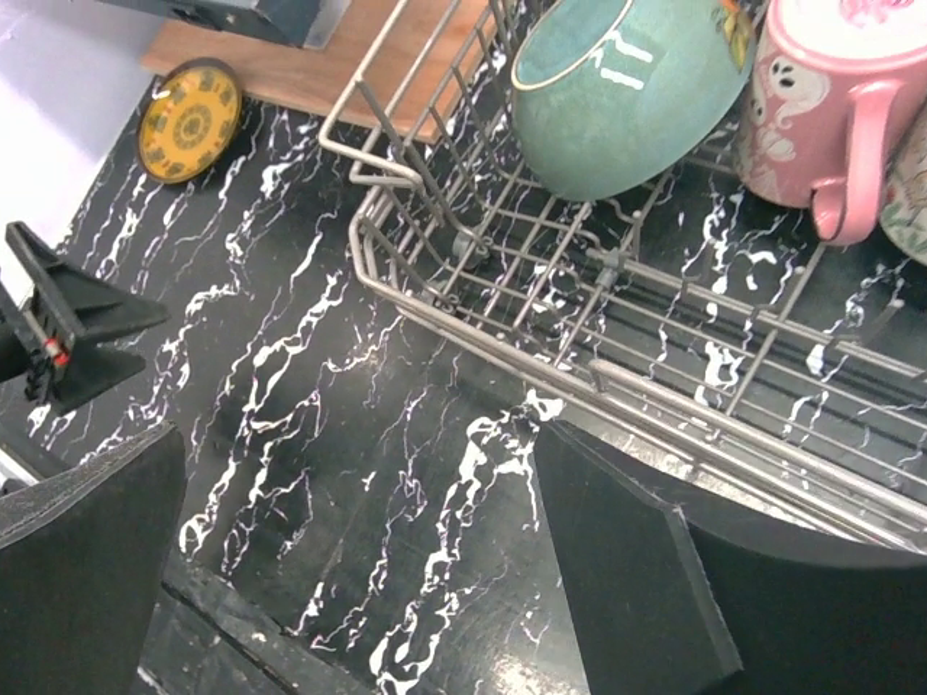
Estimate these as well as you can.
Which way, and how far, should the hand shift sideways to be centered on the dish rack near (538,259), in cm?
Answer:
Right by 12.6 centimetres.
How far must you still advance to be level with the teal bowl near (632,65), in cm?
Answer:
About 26.9 centimetres.
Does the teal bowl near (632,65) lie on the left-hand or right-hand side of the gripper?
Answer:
Right.
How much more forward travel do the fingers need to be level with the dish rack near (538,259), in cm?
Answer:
About 25.9 centimetres.
